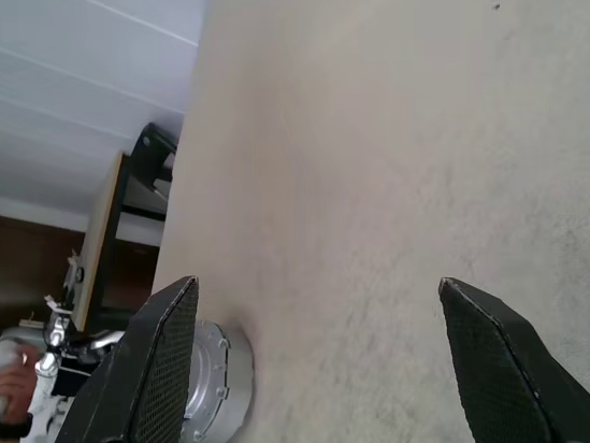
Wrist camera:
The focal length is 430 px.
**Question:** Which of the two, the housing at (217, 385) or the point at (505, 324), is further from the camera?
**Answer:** housing at (217, 385)

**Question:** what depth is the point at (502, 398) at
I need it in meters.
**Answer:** 0.077

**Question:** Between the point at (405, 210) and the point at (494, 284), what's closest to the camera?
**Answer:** point at (494, 284)

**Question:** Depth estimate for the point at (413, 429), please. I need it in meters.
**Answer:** 0.173

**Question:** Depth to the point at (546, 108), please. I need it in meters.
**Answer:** 0.159

